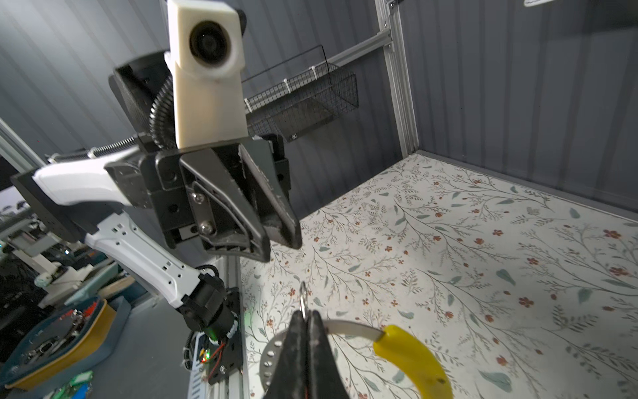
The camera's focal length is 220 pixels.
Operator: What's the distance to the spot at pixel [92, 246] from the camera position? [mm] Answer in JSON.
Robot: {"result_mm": 386}
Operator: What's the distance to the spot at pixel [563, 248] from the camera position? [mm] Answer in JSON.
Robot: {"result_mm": 385}
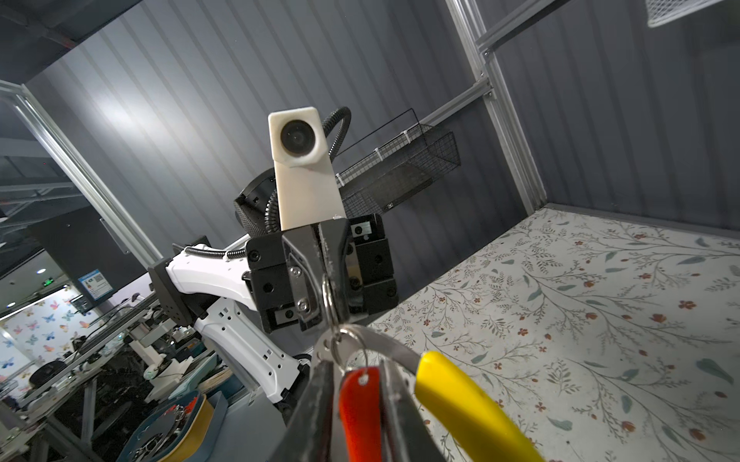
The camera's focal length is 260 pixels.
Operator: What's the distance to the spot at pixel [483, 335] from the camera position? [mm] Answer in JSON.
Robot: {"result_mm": 514}
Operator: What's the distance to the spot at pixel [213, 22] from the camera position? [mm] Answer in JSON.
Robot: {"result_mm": 622}
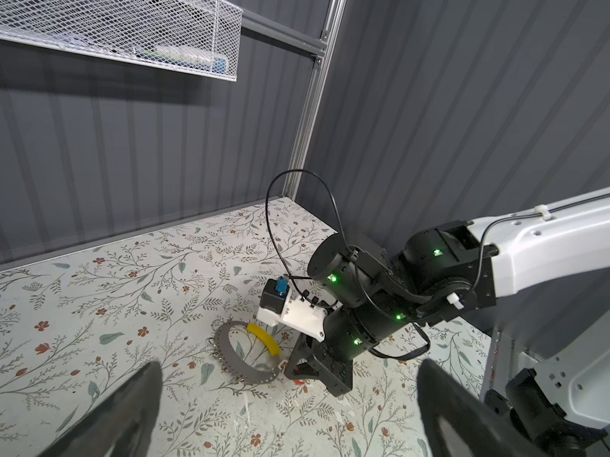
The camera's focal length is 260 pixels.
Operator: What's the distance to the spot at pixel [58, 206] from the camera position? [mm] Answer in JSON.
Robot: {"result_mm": 469}
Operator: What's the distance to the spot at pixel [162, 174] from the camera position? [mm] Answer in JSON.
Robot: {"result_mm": 597}
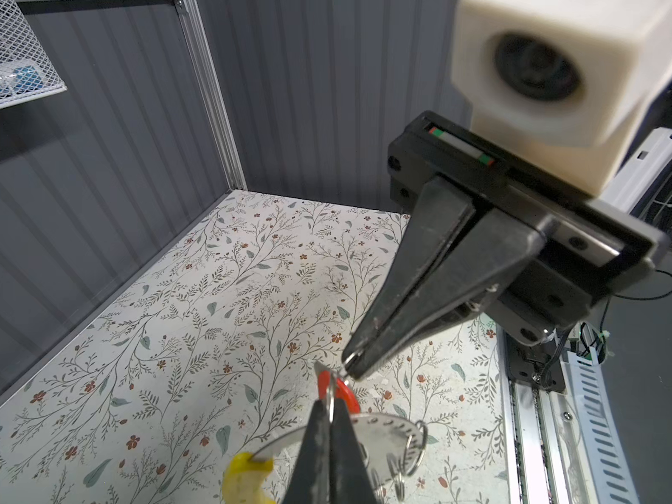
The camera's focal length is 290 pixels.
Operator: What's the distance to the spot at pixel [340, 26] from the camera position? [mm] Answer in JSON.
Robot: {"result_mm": 576}
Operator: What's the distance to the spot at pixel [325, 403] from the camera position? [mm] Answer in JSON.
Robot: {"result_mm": 89}
